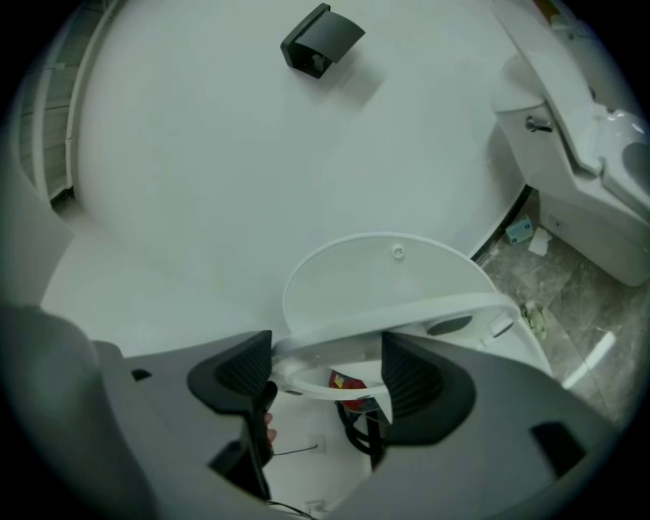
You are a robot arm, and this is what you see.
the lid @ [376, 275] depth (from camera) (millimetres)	202
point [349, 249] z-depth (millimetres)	188
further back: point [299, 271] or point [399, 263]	point [299, 271]
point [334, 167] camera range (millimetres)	396
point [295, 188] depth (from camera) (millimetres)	431
